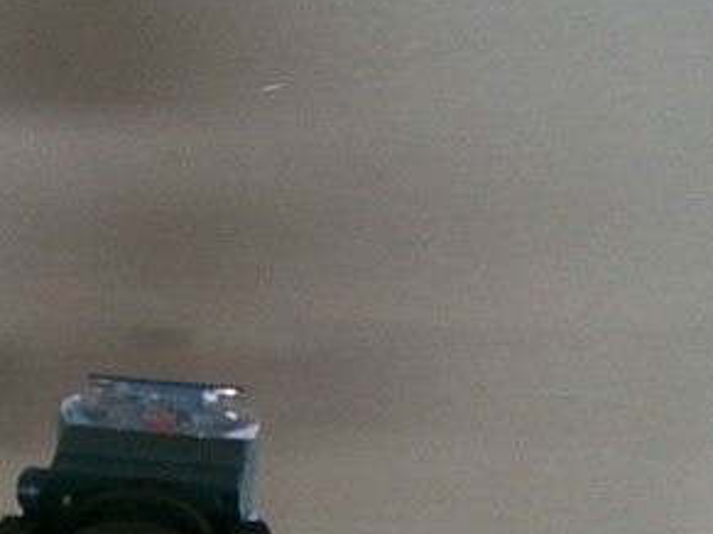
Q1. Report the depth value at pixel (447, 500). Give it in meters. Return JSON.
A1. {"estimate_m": 0.262}

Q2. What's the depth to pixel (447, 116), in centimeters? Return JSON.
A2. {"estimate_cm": 22.8}

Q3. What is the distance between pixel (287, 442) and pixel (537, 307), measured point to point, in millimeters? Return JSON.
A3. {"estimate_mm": 72}

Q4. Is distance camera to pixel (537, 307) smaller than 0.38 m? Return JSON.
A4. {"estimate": true}

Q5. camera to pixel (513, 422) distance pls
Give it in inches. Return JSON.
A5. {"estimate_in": 10.1}

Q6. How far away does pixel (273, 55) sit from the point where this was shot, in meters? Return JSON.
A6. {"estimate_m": 0.215}

